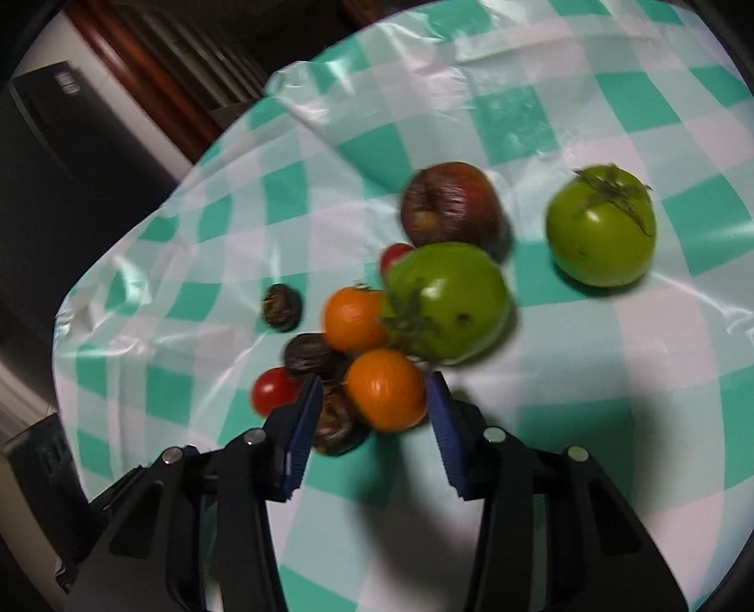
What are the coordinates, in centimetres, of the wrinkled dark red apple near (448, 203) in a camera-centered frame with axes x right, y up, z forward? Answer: (3.8, 5.5, 14.0)
